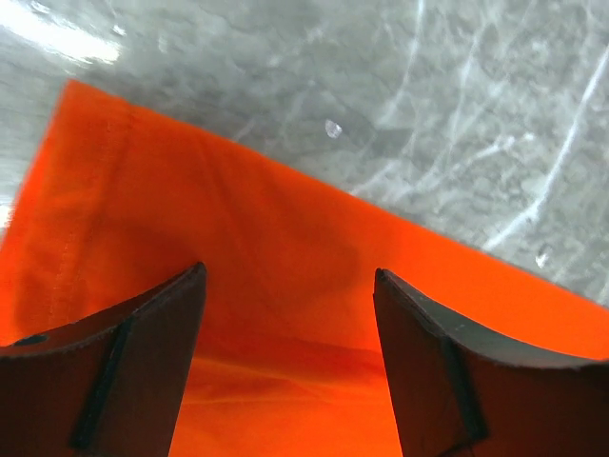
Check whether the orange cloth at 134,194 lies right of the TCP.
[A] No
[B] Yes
[A] No
